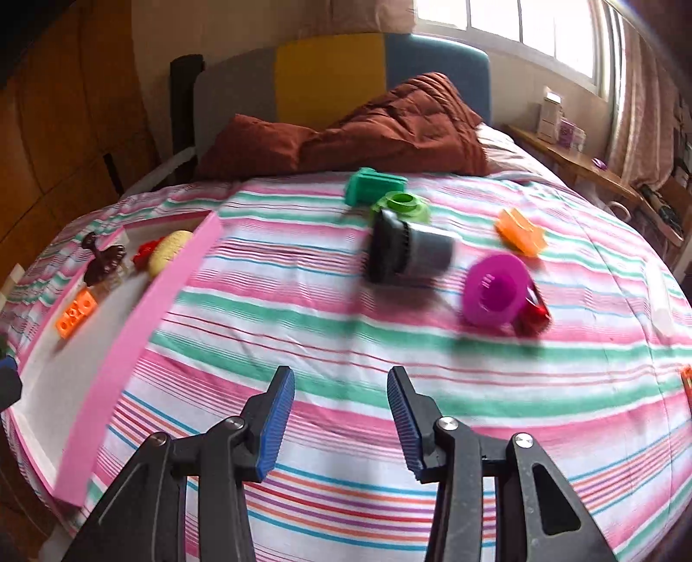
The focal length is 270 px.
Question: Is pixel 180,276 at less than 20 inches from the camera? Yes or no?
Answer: Yes

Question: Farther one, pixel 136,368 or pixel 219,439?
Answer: pixel 136,368

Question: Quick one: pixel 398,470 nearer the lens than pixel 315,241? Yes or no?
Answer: Yes

